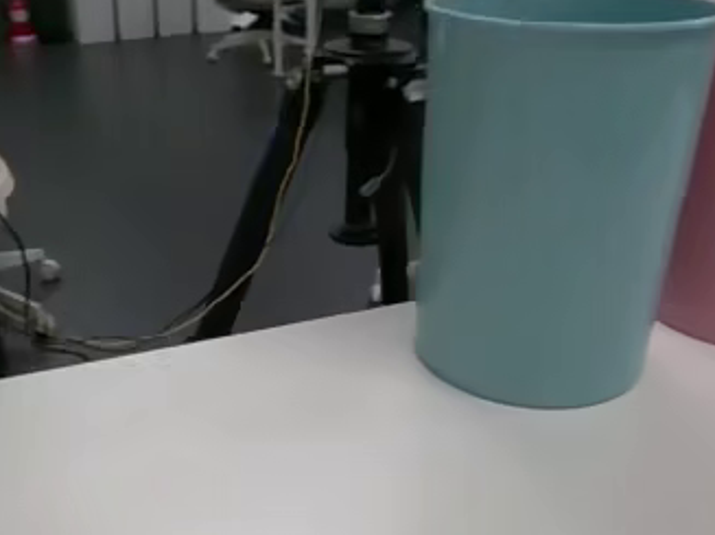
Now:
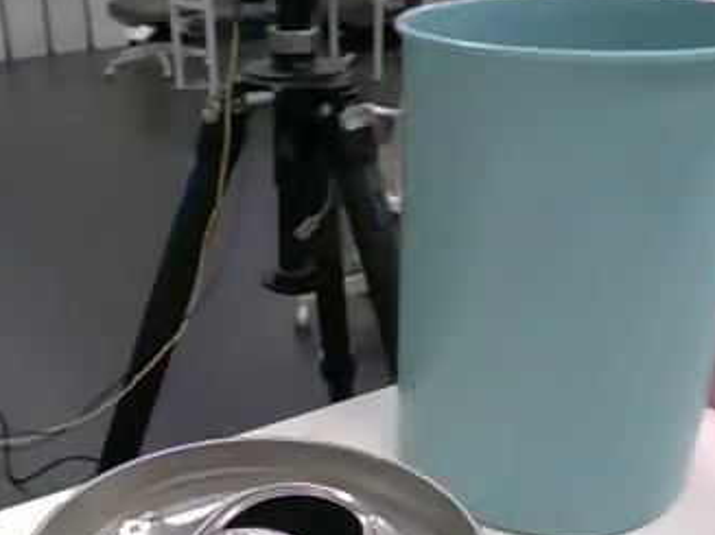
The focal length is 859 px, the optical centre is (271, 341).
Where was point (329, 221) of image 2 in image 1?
[391, 186]
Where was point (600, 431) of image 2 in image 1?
[557, 319]
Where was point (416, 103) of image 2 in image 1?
[435, 65]
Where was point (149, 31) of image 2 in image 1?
[252, 18]
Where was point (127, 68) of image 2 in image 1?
[229, 53]
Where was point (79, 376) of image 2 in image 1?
[163, 335]
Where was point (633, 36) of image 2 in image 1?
[621, 22]
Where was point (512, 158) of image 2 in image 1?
[494, 102]
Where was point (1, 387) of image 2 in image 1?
[90, 339]
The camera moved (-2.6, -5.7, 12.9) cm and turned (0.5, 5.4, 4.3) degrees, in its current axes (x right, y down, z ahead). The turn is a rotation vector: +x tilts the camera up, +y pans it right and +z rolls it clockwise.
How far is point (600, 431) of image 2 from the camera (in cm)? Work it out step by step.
In image 1: (557, 319)
Lens distortion: small
Corrected for the turn = (557, 319) rotated by (-0.5, -5.4, -4.3) degrees = (467, 309)
Disparity in x = 467 - 600 = -133 px
Pixels from centre = 467 - 271 = 196 px
Depth = (focal length * move right - pixels from centre * move ahead) / disparity = (859 * (-2.6) - 196 * 12.9) / (-133) = (-2233.4 - 2528.4) / (-133) = -4761.8 / (-133) = 35.8 cm
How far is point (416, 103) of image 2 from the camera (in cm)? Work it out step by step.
In image 1: (435, 65)
Lens distortion: small
Corrected for the turn = (435, 65) rotated by (-0.5, -5.4, -4.3) degrees = (332, 68)
Disparity in x = 332 - 416 = -84 px
Pixels from centre = 332 - 271 = 61 px
Depth = (focal length * move right - pixels from centre * move ahead) / disparity = (859 * (-2.6) - 61 * 12.9) / (-84) = (-2233.4 - 786.9) / (-84) = -3020.3 / (-84) = 36.0 cm
